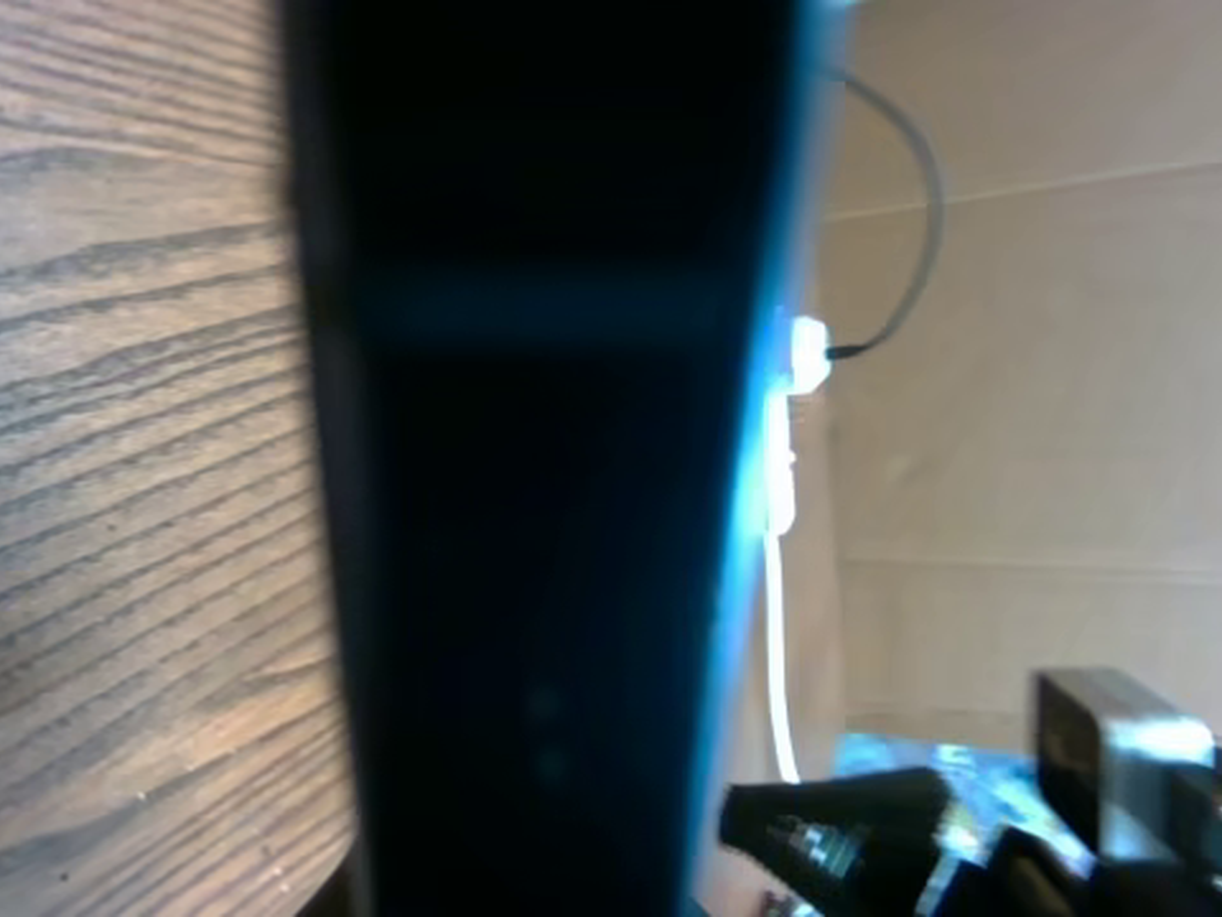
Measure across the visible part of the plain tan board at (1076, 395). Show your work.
Physical size ≈ 36.8 cm
Opposite edges: (1074, 567), (1079, 187)
Apparent size = √((1079 - 1074)² + (567 - 187)²) = 380 px
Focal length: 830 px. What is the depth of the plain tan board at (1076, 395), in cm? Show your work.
Depth = focal length · physical size / apparent size = 830 · 36.8 / 380 = 80.4 cm
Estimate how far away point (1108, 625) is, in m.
0.826
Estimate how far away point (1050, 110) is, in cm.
76.4
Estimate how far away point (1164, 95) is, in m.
0.726
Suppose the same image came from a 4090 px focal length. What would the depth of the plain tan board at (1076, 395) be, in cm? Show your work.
Depth = focal length · physical size / apparent size = 4090 · 36.8 / 380 = 396.1 cm
